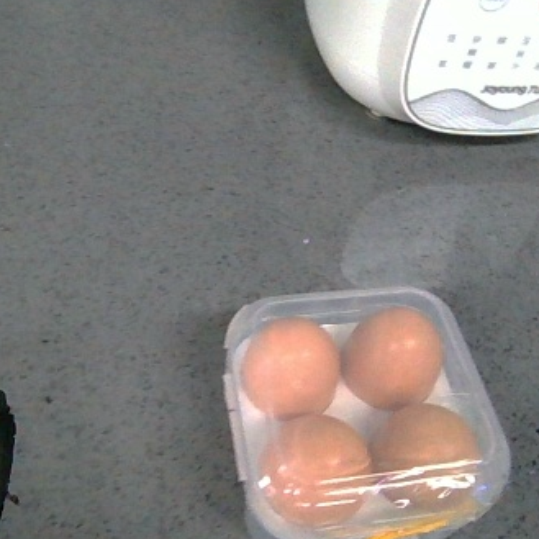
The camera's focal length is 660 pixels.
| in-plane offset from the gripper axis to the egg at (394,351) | Right by 63mm / down by 90mm |
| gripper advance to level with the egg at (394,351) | 141mm |
